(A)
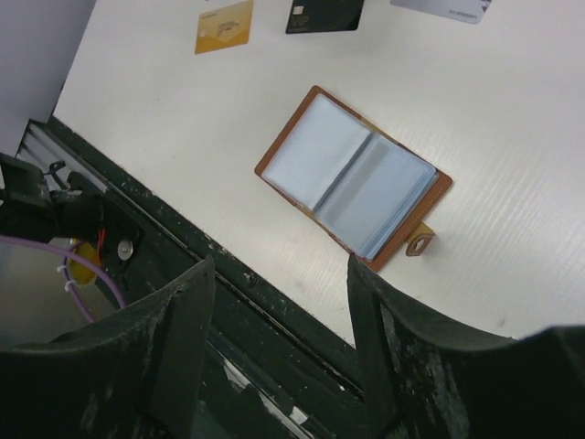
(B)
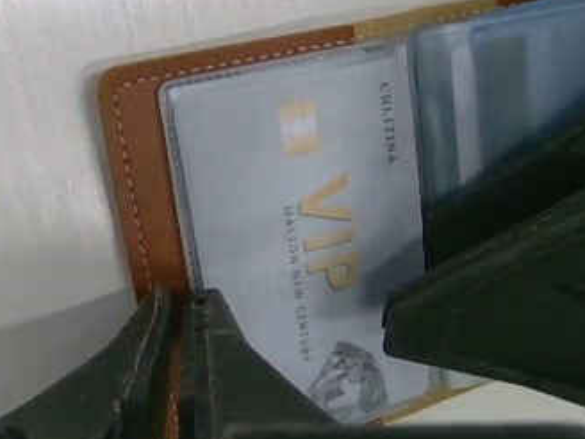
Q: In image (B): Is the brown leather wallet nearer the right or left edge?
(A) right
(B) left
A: B
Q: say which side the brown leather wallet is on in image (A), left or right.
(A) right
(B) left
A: A
